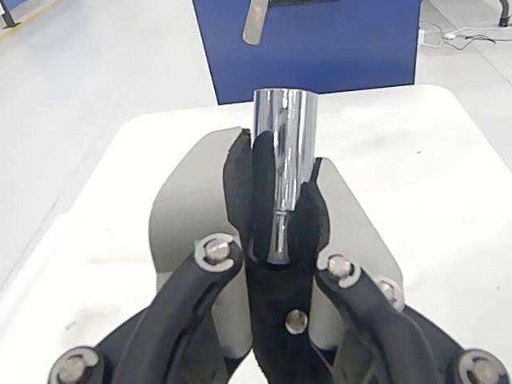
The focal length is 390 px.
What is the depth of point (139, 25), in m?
3.25
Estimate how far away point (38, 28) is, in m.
3.61
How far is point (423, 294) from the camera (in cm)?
37.7
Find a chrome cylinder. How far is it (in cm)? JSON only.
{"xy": [285, 112], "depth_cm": 11.5}
